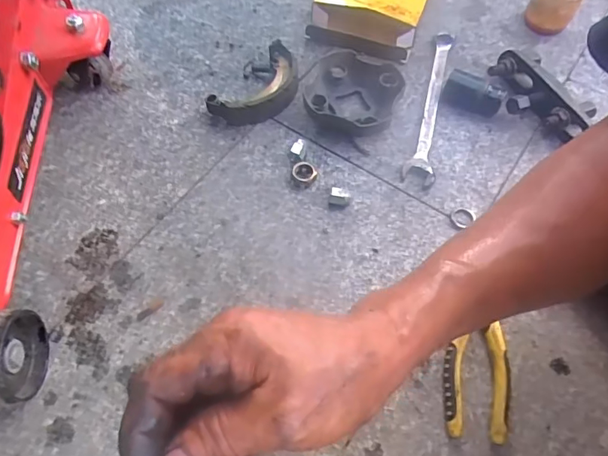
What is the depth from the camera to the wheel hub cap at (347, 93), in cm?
61.7
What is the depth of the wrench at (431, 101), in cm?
63.0
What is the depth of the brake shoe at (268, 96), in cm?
62.2
